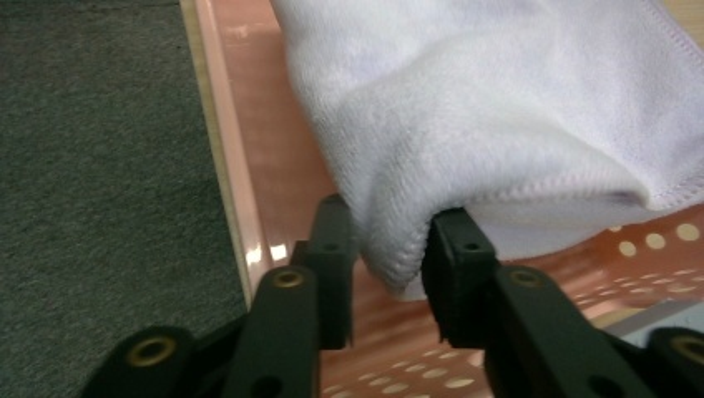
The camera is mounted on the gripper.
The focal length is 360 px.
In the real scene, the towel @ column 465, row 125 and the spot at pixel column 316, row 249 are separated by 0.050 meters, point to point.
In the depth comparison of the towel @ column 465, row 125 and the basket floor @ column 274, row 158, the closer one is the towel.
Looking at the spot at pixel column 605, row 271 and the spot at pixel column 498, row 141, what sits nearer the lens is the spot at pixel column 498, row 141.
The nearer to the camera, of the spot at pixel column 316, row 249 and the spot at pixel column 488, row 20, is the spot at pixel column 316, row 249.
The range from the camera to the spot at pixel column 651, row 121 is 0.132 meters.
